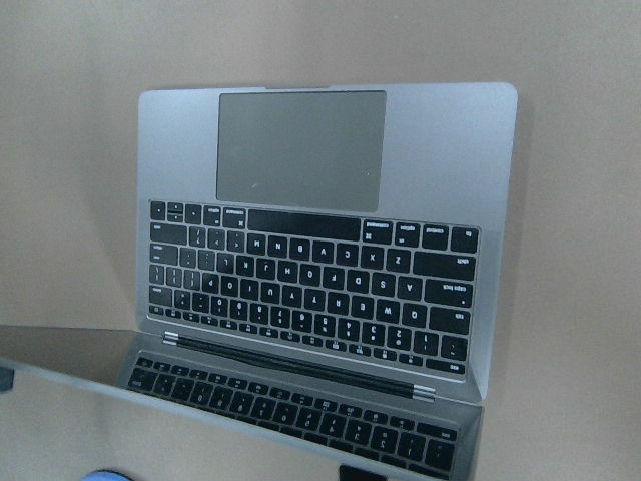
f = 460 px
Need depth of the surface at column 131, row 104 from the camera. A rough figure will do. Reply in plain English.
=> 415mm.
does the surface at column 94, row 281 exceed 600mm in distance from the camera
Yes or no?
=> no
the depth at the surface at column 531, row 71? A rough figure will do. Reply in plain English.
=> Around 293mm.
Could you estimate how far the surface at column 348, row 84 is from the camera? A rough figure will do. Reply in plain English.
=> The surface at column 348, row 84 sits about 338mm away.
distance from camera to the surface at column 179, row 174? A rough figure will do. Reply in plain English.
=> The depth is 391mm.
